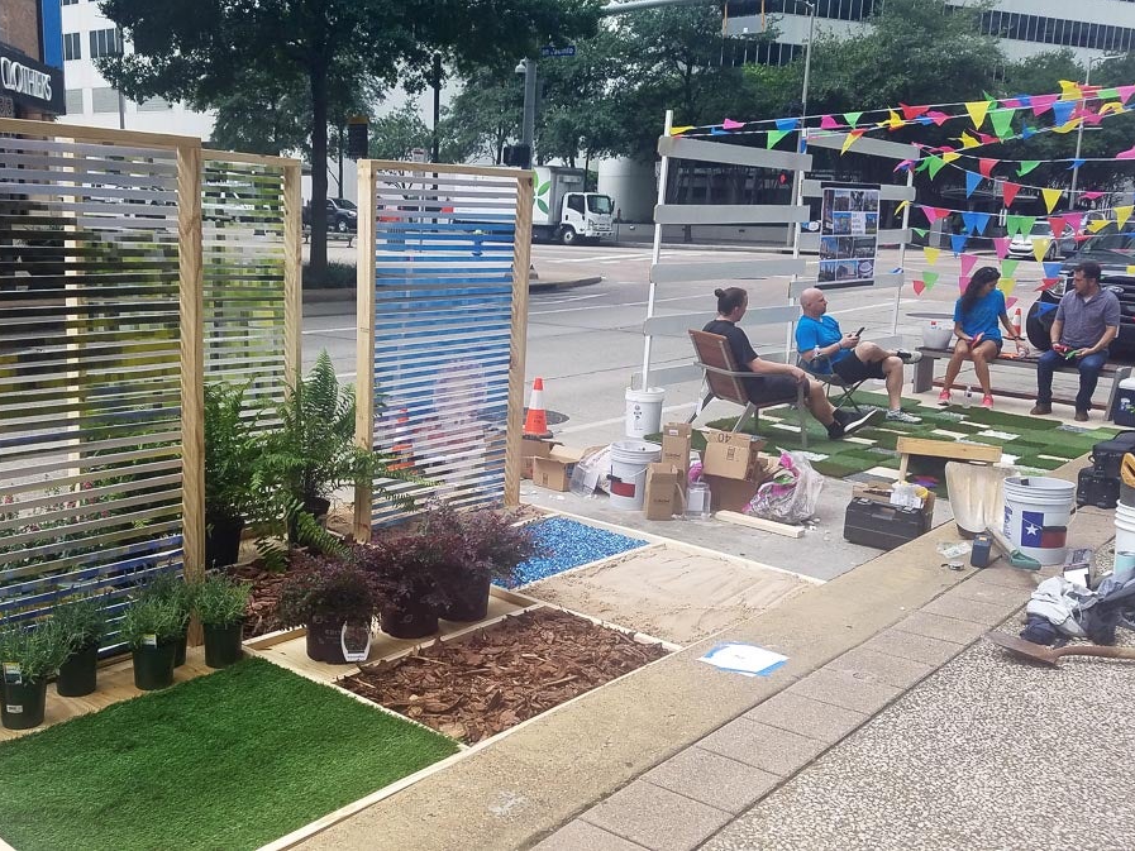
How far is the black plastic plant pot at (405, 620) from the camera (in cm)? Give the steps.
Edges: (379, 619), (439, 619)
True size ≈ 28.0 cm
Size in the image = 439 - 379 = 60 px
Focal length ≈ 1150 px
Distance = focal length * true size / size in the image = 1150 * 28.0 / 60 = 536.7 cm
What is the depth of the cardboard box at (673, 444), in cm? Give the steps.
Edges: (683, 422), (678, 470)
True size ≈ 33.1 cm
Size in the image = sqrt((683 - 678)^2 + (470 - 422)^2) = 48 px
Distance = focal length * true size / size in the image = 1150 * 33.1 / 48 = 793.0 cm
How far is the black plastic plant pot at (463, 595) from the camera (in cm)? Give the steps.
Edges: (466, 573), (466, 623)
True size ≈ 24.5 cm
Size in the image = 623 - 573 = 50 px
Distance = focal length * true size / size in the image = 1150 * 24.5 / 50 = 563.5 cm
